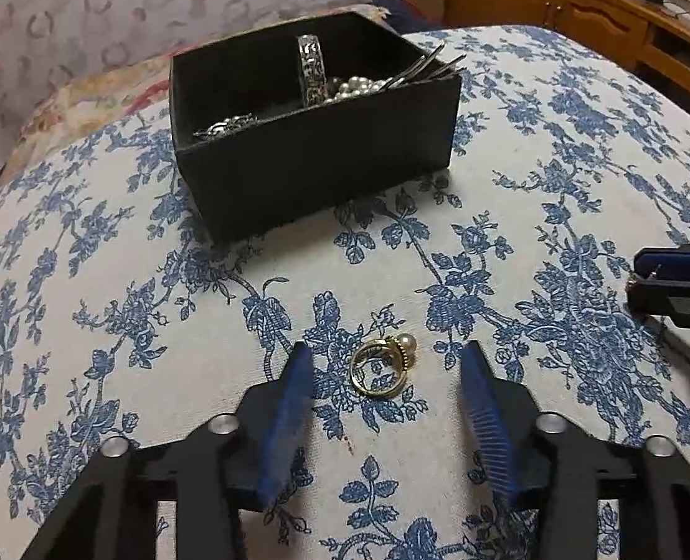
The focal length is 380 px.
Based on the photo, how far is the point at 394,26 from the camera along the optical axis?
1036 mm

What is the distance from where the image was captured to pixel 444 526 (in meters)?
0.10

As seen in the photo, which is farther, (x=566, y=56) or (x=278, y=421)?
(x=566, y=56)

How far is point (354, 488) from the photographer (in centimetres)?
11.3

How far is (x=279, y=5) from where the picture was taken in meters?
1.63

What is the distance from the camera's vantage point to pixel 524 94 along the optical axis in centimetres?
24.5

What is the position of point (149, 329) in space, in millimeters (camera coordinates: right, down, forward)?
(-87, 23, 153)

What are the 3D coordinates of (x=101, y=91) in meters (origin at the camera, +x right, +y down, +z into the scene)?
(-0.806, -0.580, 0.941)

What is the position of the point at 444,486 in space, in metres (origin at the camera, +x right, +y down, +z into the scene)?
(0.031, 0.069, 0.110)

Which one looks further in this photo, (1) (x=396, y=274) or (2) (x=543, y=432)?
(1) (x=396, y=274)

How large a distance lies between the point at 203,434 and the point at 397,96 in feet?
0.46

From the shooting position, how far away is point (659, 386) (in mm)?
115

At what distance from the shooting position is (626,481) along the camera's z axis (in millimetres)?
57

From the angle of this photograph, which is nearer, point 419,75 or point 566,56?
point 419,75

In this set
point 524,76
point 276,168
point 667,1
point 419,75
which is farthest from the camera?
point 667,1

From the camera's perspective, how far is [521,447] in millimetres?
72

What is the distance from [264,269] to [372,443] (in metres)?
0.09

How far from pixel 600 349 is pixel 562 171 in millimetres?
114

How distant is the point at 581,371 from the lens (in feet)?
0.41

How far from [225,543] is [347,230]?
0.14m

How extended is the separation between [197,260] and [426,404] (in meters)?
0.12

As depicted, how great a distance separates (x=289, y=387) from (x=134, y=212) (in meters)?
0.16

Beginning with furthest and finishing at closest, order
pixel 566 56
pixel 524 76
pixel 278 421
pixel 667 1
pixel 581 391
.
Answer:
pixel 667 1
pixel 566 56
pixel 524 76
pixel 581 391
pixel 278 421
